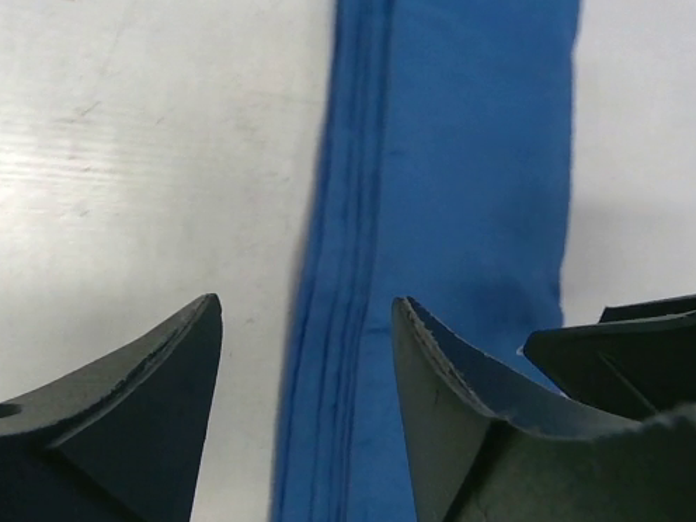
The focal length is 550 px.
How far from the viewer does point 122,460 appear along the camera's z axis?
3.09 inches

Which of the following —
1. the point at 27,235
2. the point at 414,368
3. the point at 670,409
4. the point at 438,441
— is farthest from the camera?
the point at 27,235

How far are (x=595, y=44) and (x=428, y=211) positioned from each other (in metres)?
0.238

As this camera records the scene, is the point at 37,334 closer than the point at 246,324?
Yes

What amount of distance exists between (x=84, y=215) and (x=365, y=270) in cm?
13.9

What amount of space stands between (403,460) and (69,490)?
264mm

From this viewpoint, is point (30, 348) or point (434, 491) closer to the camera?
point (434, 491)

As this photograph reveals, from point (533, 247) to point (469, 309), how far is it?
0.210 feet

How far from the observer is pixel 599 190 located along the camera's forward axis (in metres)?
0.427

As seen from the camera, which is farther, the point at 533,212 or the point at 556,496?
the point at 533,212

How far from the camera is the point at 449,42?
299 millimetres

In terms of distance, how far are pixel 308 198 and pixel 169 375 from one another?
0.217 metres

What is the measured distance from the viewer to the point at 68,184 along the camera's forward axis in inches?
9.83

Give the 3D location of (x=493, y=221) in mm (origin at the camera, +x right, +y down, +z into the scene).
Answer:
(84, -23, 322)

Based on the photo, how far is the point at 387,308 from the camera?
0.951 ft

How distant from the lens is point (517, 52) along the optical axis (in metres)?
0.330

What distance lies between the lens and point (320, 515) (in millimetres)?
295

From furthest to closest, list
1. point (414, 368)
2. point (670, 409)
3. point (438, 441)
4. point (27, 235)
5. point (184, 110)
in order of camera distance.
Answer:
point (184, 110)
point (27, 235)
point (670, 409)
point (414, 368)
point (438, 441)

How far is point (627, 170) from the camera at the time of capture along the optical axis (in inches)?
17.40

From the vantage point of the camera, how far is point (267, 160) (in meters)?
0.297

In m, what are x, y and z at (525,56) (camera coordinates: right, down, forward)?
(0.108, -0.124, 0.334)

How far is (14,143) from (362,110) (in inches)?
6.64

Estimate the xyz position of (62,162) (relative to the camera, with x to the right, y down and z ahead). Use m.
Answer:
(-0.132, -0.046, 0.248)
